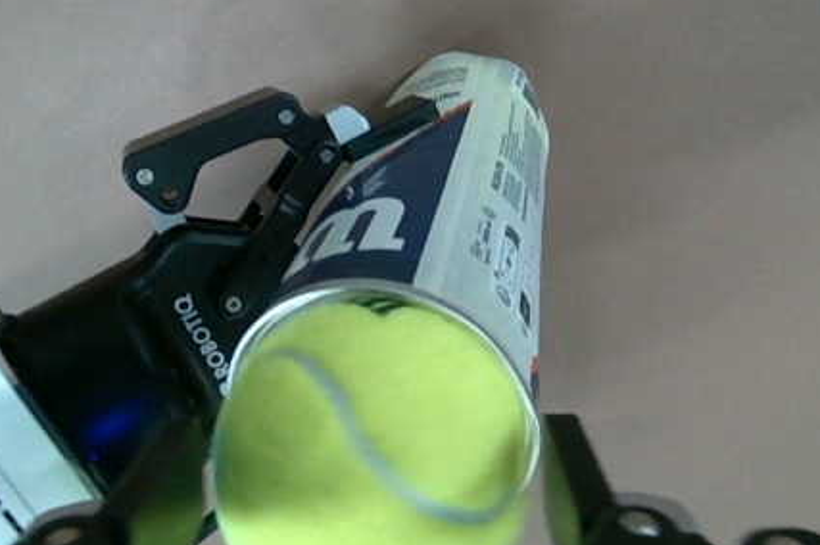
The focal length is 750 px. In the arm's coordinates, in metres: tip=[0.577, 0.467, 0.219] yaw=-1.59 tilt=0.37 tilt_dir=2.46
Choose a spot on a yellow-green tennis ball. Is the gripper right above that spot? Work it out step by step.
Yellow-green tennis ball: at (371, 457)
Where the gripper would land: (372, 442)
Error right in the picture ≈ 0.006 m
Error up in the picture ≈ 0.013 m, ignoring height (the point only appears below the landing spot because of the viewpoint)
Picture right, in the arm's axes = (cos(yaw), sin(yaw)) = (cos(-1.59), sin(-1.59)) = (-0.019, -1.000)
Picture up, in the arm's axes = (-sin(yaw), cos(yaw)) = (1.000, -0.019)
Move = error right · picture right + error up · picture up = 0.006 · (-0.019, -1.000) + 0.013 · (1.000, -0.019) = (0.013, -0.006) m
New position = tip + move = (0.577, 0.467) + (0.013, -0.006) = (0.590, 0.461) m
Length of the move = √(0.013² + (-0.006)²) = 0.014 m
Lined up (within 0.02 m)? 0.014 < 0.02, so yes
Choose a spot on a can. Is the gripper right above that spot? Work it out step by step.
Can: at (431, 225)
Where the gripper would land: (372, 442)
Error right in the picture ≈ 0.005 m
Error up in the picture ≈ 0.034 m
Picture right, in the arm's axes = (cos(yaw), sin(yaw)) = (cos(-1.59), sin(-1.59)) = (-0.019, -1.000)
Picture up, in the arm's axes = (-sin(yaw), cos(yaw)) = (1.000, -0.019)
Move = error right · picture right + error up · picture up = 0.005 · (-0.019, -1.000) + 0.034 · (1.000, -0.019) = (0.034, -0.006) m
New position = tip + move = (0.577, 0.467) + (0.034, -0.006) = (0.611, 0.461) m
Length of the move = √(0.034² + (-0.006)²) = 0.035 m
Lined up (within 0.02 m)? 0.035 ≥ 0.02, so no
